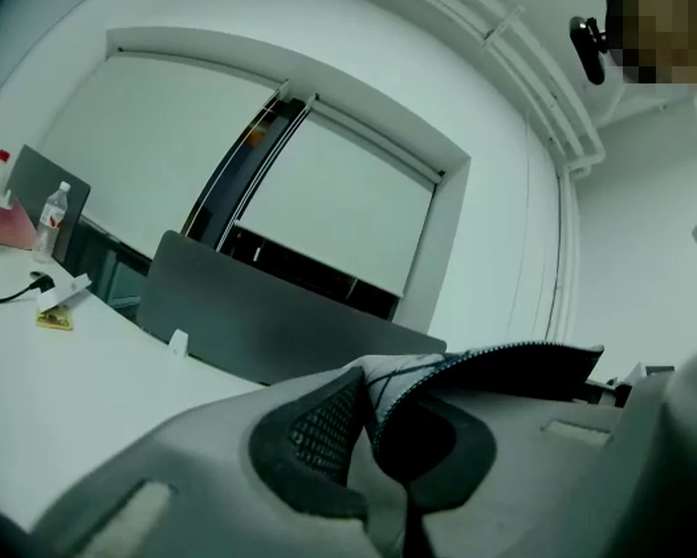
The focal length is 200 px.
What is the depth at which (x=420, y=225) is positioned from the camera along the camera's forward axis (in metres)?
0.833

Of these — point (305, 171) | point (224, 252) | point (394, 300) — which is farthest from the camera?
point (394, 300)

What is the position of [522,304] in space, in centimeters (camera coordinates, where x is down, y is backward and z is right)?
(13.6, -81.3, 88.3)

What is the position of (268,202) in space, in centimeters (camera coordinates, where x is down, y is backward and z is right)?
(-26.9, -65.4, -28.4)

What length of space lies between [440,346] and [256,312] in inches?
19.42

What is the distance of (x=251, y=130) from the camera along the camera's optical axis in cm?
61.8

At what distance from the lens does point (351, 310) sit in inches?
18.14

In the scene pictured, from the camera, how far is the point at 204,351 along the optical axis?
0.385 metres

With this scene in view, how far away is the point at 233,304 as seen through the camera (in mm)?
400

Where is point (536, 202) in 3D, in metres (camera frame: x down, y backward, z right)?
(-0.467, -0.889, 1.144)

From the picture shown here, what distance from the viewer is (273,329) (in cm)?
42.0

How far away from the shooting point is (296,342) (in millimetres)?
432

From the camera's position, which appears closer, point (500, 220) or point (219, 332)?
point (219, 332)

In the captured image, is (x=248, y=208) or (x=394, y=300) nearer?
(x=248, y=208)

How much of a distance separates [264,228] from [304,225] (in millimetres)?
138

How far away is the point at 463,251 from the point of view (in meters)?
0.658

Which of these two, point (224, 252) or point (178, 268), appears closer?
point (178, 268)

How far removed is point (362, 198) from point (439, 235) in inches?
13.36

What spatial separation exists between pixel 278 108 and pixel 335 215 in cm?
54.8

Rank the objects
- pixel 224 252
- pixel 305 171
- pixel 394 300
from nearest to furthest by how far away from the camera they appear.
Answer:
1. pixel 224 252
2. pixel 305 171
3. pixel 394 300

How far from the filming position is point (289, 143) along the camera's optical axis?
67.0cm

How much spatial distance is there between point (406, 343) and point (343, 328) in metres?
0.175

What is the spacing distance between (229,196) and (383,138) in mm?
665
